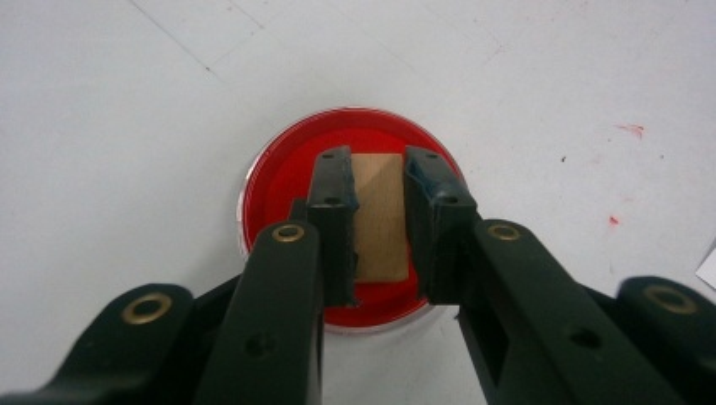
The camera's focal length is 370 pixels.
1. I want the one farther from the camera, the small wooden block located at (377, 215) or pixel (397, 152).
Pixel (397, 152).
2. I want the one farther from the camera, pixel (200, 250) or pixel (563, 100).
Pixel (563, 100).
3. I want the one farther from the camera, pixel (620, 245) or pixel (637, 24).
Pixel (637, 24).
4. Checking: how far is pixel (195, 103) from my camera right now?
145 mm.
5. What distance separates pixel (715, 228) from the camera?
143 mm.
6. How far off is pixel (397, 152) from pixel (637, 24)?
138 mm.
